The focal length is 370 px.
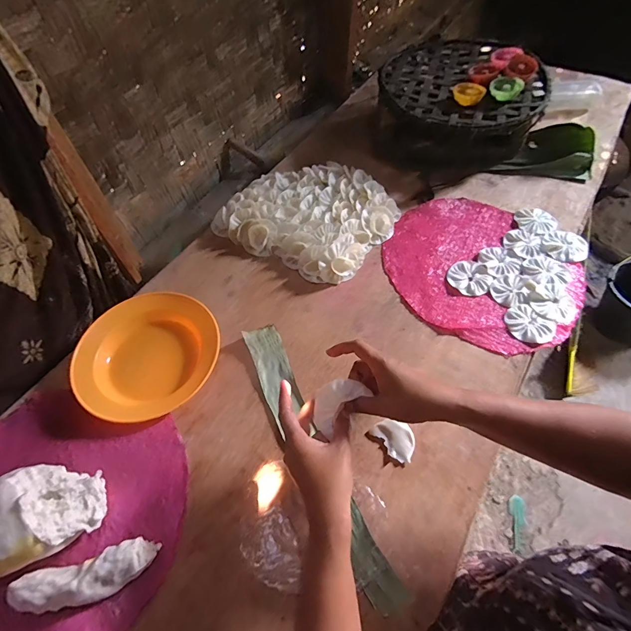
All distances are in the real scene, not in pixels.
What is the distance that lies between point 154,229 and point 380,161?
56.0 cm

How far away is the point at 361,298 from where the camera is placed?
657 mm

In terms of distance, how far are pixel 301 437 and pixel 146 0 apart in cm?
76.5

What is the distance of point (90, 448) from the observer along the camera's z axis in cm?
50.8

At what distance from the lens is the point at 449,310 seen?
0.63m

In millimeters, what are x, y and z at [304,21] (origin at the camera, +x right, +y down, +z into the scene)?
(-30, -796, 990)

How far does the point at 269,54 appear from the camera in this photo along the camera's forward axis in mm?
941

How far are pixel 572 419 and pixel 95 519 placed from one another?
0.55m

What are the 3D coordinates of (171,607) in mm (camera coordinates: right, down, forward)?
(-165, 335, 419)

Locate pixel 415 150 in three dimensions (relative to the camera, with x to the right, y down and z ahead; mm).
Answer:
(227, -374, 832)

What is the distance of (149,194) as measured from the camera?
824 millimetres

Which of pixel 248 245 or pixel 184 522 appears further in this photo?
pixel 248 245

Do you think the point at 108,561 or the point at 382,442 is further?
the point at 382,442

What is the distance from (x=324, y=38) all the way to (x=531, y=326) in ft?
3.26

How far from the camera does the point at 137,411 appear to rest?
53.8cm

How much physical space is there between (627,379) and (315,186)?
62.43 inches

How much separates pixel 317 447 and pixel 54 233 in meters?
0.48

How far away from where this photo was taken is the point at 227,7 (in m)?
0.77

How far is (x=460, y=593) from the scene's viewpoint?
409 mm

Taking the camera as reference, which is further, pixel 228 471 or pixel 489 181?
pixel 489 181

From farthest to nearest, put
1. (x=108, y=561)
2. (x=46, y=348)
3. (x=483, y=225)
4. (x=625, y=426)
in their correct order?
(x=483, y=225), (x=46, y=348), (x=108, y=561), (x=625, y=426)

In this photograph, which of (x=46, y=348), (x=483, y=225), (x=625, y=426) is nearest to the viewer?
(x=625, y=426)

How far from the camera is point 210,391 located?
57.0 cm
